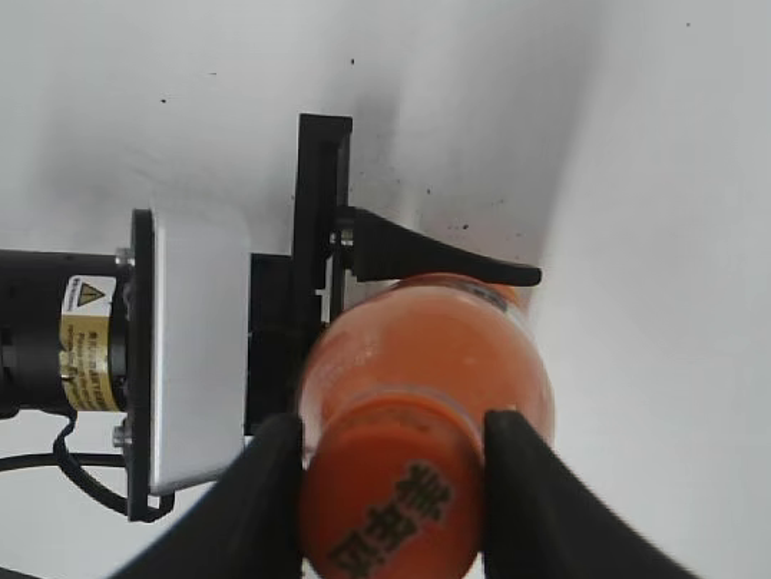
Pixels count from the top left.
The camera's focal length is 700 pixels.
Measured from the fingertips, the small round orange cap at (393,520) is 2 cm away.
